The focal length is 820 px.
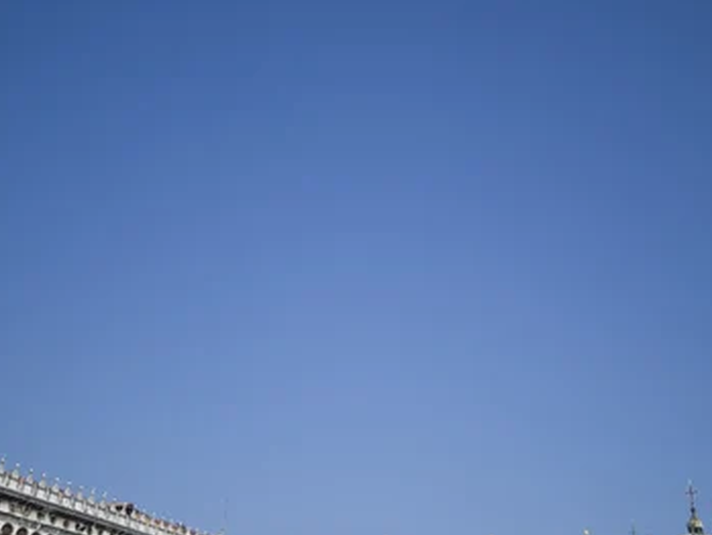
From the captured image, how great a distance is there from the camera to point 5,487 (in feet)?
130

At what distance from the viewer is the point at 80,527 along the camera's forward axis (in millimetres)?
43883

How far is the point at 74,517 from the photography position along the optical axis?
43377 millimetres

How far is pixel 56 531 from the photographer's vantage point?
42.2 metres

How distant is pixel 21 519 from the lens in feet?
132

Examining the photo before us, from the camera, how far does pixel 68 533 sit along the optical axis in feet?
141

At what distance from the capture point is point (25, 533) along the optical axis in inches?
1594
